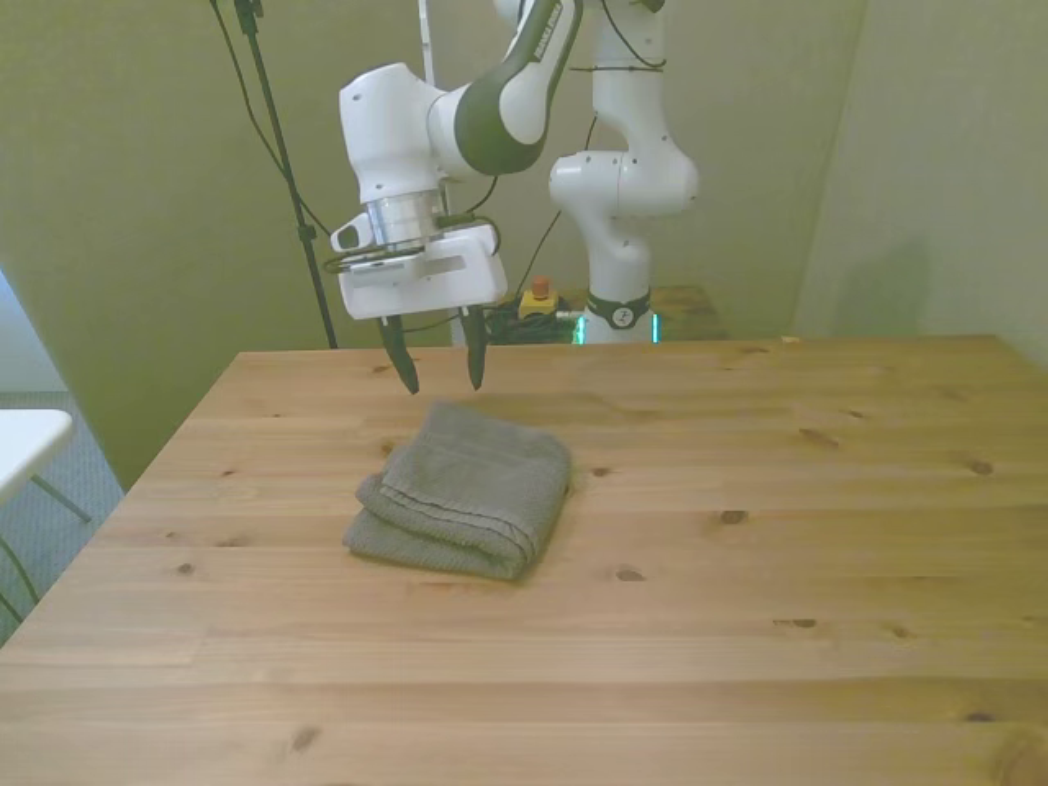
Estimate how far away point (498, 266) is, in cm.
69.3
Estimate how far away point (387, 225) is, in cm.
67.4
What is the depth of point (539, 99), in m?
0.658
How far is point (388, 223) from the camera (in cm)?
67.2
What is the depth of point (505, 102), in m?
0.630
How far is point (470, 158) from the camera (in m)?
0.668
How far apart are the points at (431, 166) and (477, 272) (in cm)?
12.7
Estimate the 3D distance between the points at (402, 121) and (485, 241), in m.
0.143
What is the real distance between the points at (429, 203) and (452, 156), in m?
0.058
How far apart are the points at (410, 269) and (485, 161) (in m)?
0.144
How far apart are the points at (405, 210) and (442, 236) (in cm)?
4.7
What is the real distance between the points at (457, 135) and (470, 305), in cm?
17.4
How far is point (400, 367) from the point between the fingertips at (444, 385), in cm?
5.7
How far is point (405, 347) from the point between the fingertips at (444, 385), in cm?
6.5
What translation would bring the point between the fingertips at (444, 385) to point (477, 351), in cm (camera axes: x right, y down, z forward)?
4.2, -3.9, -3.5
